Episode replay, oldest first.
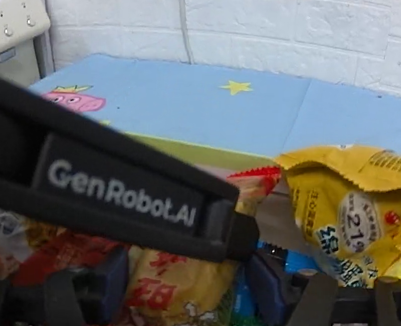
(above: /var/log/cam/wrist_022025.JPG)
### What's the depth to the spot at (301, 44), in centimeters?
47.8 centimeters.

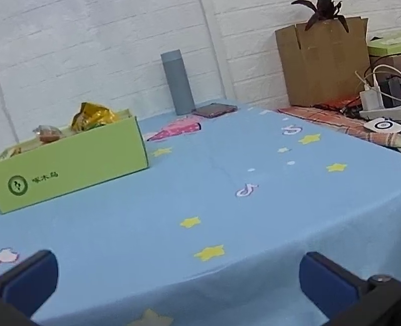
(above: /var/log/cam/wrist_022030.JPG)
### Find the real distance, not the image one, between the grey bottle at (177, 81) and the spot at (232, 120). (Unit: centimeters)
29.3 centimeters.

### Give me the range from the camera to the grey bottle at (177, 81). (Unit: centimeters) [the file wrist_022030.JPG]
103.2 centimeters.

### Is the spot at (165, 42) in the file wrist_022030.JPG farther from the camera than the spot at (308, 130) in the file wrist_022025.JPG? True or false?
True.

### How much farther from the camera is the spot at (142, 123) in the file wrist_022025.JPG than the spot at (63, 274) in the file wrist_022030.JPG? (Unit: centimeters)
6.5 centimeters.

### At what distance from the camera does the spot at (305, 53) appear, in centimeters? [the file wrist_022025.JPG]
48.2 centimeters.

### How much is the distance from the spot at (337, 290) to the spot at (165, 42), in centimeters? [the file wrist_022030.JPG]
108.0 centimeters.

